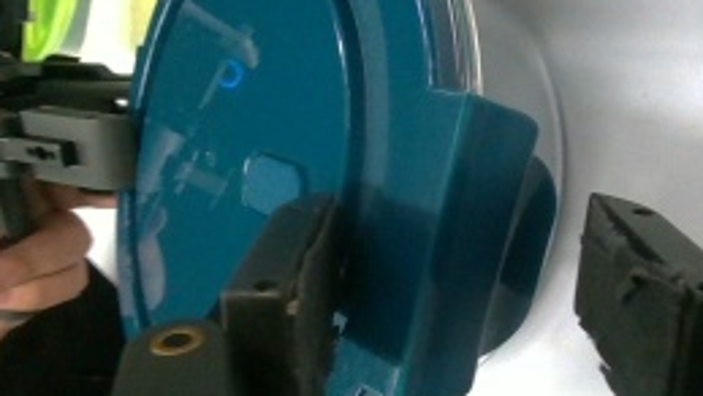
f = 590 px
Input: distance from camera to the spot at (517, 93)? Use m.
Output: That's 0.161 m.
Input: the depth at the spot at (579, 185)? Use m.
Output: That's 0.144 m.
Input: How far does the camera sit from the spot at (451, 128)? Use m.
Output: Roughly 0.080 m.
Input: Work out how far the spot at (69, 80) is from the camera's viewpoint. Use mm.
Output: Roughly 251 mm.
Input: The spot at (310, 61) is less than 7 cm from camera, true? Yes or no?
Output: no
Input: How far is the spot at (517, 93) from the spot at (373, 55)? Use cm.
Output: Close to 8.3 cm.
